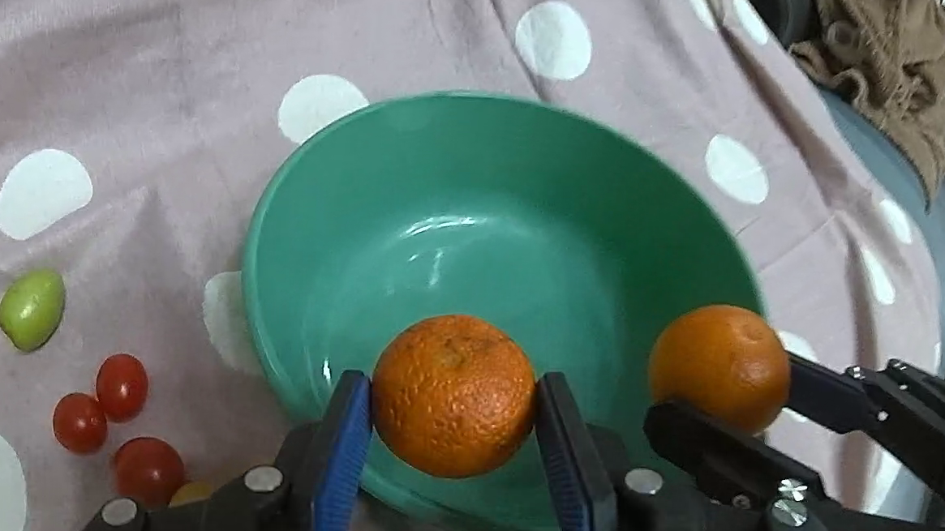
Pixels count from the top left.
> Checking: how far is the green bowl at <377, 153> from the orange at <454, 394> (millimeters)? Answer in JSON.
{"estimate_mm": 155}
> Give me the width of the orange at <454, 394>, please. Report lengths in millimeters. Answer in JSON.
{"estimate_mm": 38}
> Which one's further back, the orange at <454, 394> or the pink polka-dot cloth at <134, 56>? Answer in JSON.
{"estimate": "pink polka-dot cloth"}
